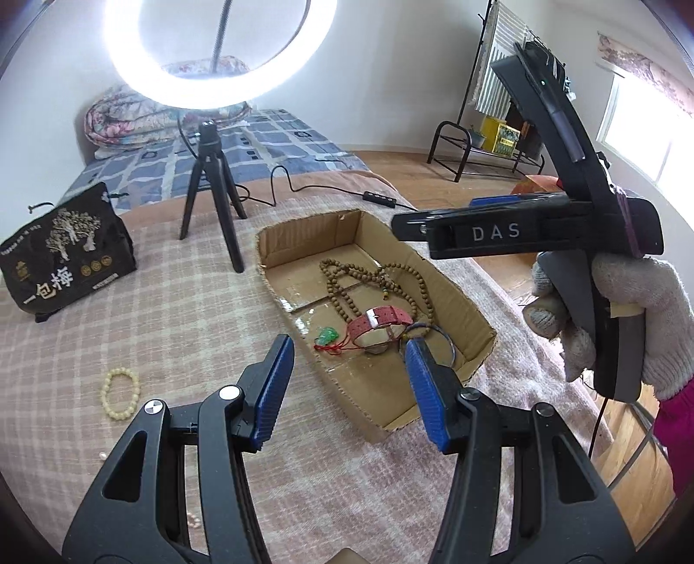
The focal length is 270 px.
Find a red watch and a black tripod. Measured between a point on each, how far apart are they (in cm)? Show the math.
Red watch: pixel (384, 316), depth ~ 24.5 cm
Black tripod: pixel (211, 159), depth ~ 28.6 cm
Difference in the image plane ~ 27.8 cm
Depth difference = 28.6 - 24.5 = 4.1 cm
Total distance = sqrt(difference in the image plane**2 + depth difference**2) = sqrt(27.8**2 + 4.1**2) = 28.1 cm
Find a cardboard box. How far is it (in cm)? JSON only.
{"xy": [369, 386], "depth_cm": 25.1}
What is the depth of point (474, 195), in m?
1.581
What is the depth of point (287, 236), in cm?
34.0
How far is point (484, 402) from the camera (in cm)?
7.0
